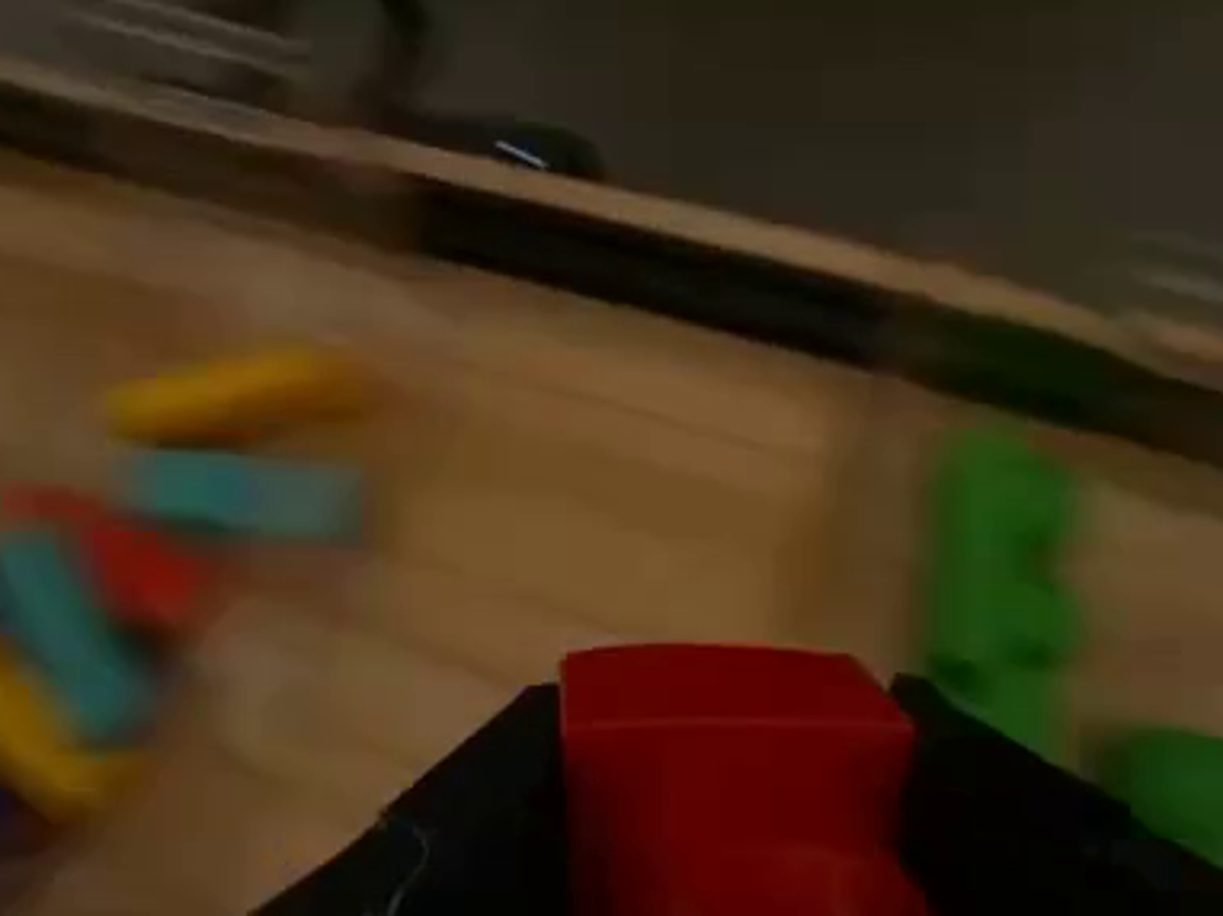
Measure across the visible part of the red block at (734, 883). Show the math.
Actual size ~ 2.8 cm
Edges: (574, 883), (914, 883)
Size in the image = 914 - 574 = 340 px
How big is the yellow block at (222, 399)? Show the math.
Actual size ~ 8.2 cm
Edges: (110, 422), (358, 373)
Size in the image = sqrt((358 - 110)**2 + (422 - 373)**2) = 253 px
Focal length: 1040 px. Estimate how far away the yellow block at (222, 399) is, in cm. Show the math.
Depth = focal length * actual size / size in the image = 1040 * 8.2 / 253 = 33.7 cm
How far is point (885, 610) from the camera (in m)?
0.30
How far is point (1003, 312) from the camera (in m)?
0.30
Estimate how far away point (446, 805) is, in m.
0.08
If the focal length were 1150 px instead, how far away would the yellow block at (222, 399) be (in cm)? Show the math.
Depth = focal length * actual size / size in the image = 1150 * 8.2 / 253 = 37.3 cm
